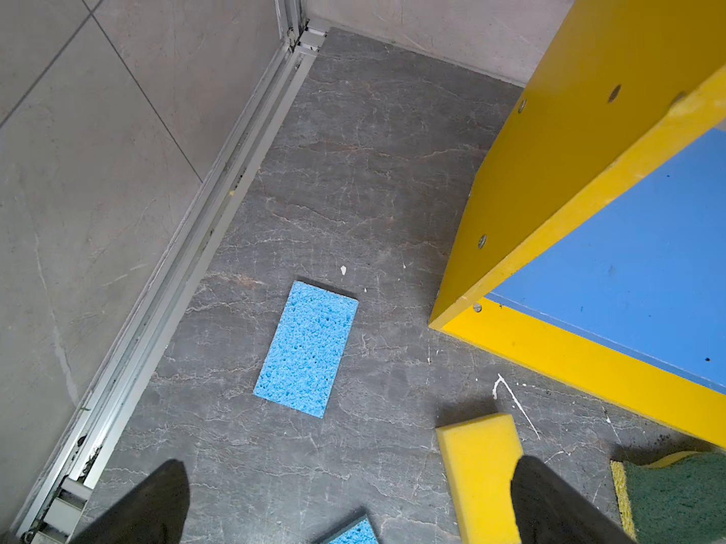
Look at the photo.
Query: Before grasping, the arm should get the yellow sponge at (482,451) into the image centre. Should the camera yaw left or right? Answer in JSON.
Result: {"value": "right"}
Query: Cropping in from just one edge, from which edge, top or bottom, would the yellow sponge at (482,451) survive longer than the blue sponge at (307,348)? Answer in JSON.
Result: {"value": "top"}
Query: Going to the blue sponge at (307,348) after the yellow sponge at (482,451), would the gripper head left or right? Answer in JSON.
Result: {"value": "left"}
